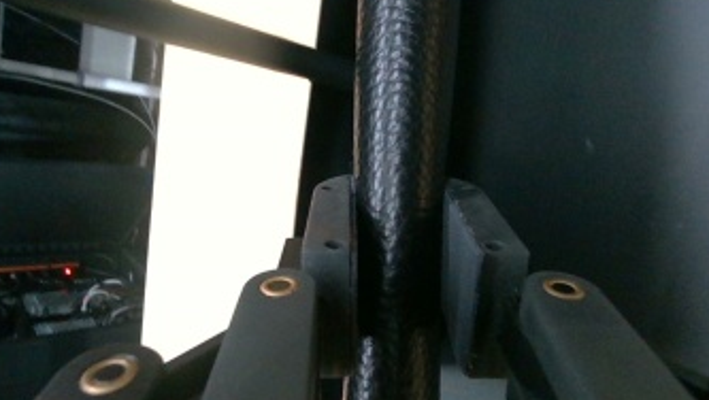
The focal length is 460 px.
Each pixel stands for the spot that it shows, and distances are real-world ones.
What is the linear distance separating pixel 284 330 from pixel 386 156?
0.148ft

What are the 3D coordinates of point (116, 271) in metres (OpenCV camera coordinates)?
(-0.946, 0.283, 1.813)

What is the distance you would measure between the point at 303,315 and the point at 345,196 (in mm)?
41

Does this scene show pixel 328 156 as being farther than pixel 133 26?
Yes

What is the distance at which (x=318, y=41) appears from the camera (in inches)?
6.98

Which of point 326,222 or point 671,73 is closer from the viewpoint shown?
point 326,222

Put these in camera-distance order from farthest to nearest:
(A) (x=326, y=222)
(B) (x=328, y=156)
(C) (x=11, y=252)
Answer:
1. (C) (x=11, y=252)
2. (B) (x=328, y=156)
3. (A) (x=326, y=222)

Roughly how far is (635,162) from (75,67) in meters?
1.51

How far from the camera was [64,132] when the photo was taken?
1.51 m

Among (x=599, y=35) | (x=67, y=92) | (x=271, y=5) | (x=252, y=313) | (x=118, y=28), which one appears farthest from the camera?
(x=67, y=92)

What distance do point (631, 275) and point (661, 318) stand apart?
1.3cm

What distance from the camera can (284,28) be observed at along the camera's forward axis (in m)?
0.24

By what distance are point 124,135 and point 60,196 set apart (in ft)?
0.98

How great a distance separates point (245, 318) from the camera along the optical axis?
6.5 cm

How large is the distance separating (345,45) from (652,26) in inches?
4.05

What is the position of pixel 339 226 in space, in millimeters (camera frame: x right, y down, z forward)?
(-3, 5, 88)

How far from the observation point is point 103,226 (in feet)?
5.62

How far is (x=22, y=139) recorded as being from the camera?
1439 millimetres

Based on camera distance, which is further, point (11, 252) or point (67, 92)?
point (11, 252)

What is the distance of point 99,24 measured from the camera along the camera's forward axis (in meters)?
0.11

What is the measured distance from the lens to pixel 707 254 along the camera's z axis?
12.1 cm

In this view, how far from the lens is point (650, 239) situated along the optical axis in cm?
12.9

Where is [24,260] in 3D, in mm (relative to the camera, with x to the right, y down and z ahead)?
(-1143, 210, 1571)
